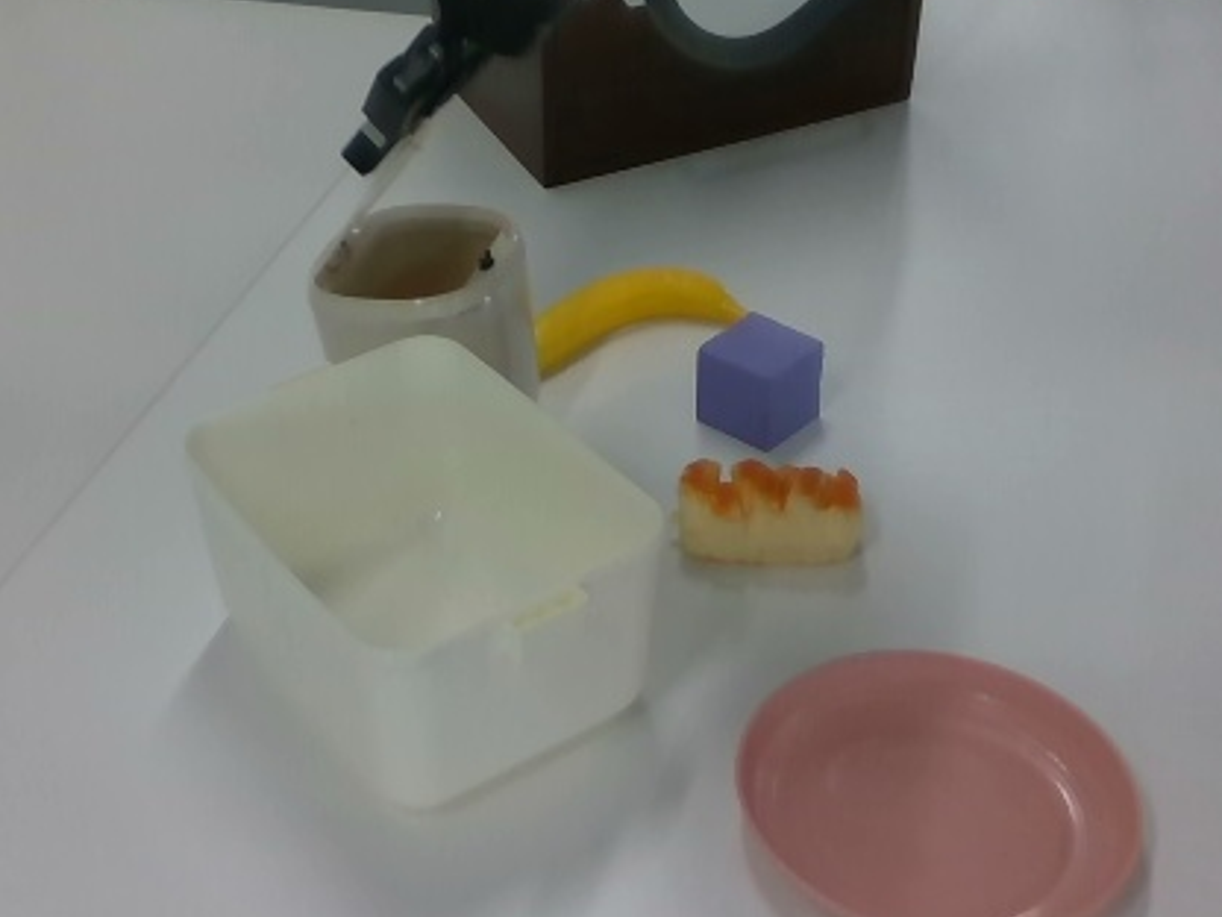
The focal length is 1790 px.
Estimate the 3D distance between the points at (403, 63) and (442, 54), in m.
0.040
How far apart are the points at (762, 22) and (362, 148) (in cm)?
30.7
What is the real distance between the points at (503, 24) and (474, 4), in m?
0.020
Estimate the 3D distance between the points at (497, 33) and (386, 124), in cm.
9.3
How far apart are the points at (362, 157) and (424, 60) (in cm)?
9.6
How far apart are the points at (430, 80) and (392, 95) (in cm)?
2.7
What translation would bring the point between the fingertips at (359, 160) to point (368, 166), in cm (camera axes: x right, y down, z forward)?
0.6, 0.5, -1.0
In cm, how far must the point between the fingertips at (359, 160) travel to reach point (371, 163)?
1.4
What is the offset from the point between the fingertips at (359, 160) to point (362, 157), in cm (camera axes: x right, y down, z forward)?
0.2, 0.1, -1.6
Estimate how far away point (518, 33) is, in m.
1.009
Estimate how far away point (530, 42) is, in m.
1.020
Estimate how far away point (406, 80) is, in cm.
101.5
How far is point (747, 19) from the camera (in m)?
0.860
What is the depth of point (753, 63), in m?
0.891
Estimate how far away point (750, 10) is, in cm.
85.7
